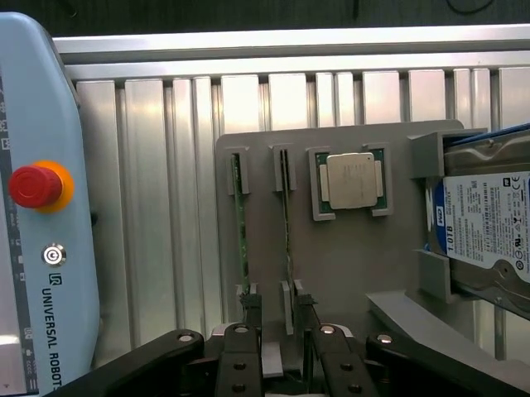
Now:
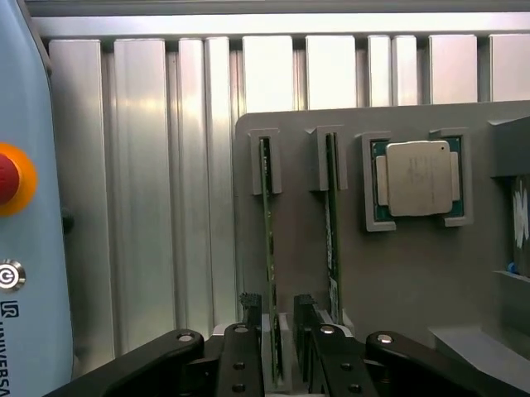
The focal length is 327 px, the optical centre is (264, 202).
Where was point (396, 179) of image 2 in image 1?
[334, 182]
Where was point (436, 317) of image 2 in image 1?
[371, 285]
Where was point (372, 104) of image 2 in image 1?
[319, 123]
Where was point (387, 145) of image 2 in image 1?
[328, 157]
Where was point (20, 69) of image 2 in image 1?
[61, 109]
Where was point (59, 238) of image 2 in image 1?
[89, 228]
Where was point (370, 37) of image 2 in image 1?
[317, 74]
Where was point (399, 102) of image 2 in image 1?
[341, 122]
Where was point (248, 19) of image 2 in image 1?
[225, 62]
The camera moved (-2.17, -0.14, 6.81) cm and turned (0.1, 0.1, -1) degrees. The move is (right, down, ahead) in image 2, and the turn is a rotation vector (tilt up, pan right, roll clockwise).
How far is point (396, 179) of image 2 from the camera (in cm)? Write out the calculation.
In image 1: (334, 182)
Lens distortion: small
With the camera's turn undone = (334, 182) rotated by (-0.1, -0.1, 1) degrees = (334, 184)
Parallax in x = 334 - 396 = -62 px
Pixels from centre = 334 - 264 = 70 px
Depth = (focal length × move right - pixels from centre × move ahead) / parallax = (327 × (-2.17) - 70 × 6.81) / (-62) = (-709.59 - 476.7) / (-62) = -1186.29 / (-62) = 19.1 cm
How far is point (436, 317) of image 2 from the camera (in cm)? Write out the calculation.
In image 1: (371, 285)
Lens distortion: small
With the camera's turn undone = (371, 285) rotated by (-0.1, -0.1, 1) degrees = (369, 287)
Parallax in x = 369 - 436 = -67 px
Pixels from centre = 369 - 264 = 105 px
Depth = (focal length × move right - pixels from centre × move ahead) / parallax = (327 × (-2.17) - 105 × 6.81) / (-67) = (-709.59 - 715.05) / (-67) = -1424.64 / (-67) = 21.3 cm
